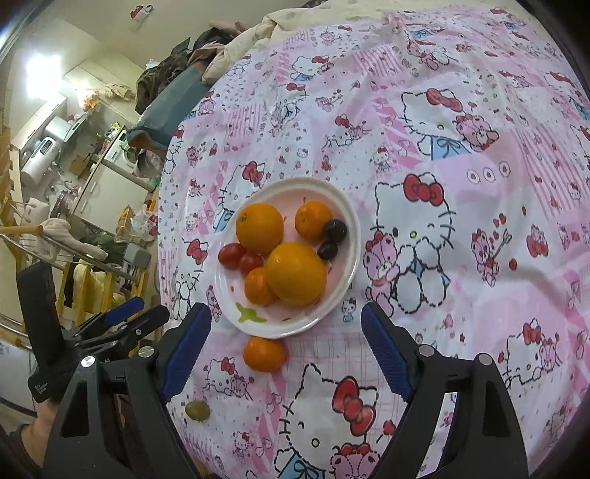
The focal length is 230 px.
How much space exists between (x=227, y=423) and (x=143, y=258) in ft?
6.133

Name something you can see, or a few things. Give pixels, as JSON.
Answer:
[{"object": "ceiling lamp", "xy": [44, 74]}]

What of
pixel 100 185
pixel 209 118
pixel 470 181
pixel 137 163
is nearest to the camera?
pixel 470 181

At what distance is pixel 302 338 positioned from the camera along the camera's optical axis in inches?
8.62

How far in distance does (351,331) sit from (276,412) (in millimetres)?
122

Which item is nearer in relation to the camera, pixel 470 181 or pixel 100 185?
pixel 470 181

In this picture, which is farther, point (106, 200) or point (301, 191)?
point (106, 200)

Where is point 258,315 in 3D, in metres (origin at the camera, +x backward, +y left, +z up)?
(-0.252, 0.032, -0.080)

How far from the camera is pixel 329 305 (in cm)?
20.0

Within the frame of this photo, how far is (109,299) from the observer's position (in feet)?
4.029

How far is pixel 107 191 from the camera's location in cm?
187.1

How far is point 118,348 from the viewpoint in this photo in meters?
0.120

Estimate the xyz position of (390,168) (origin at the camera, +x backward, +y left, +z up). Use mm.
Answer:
(-221, -115, 84)

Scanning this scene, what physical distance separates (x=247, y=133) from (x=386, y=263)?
38.3cm

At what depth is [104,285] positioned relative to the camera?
127.8 centimetres

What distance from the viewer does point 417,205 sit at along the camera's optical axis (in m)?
0.189

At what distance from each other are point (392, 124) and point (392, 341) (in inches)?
10.68

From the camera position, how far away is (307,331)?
0.716ft
